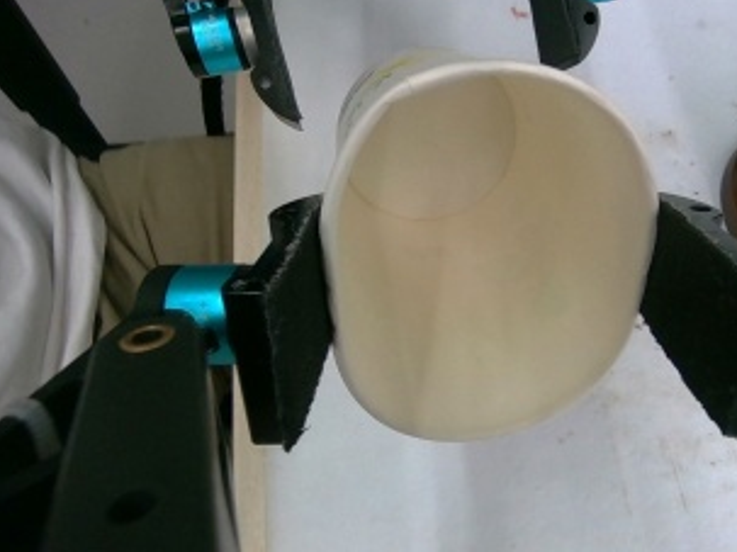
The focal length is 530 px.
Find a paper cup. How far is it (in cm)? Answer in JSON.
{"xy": [487, 205], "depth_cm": 16.0}
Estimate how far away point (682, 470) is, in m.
0.215
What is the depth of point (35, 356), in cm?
27.3
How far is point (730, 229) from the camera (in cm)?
25.3
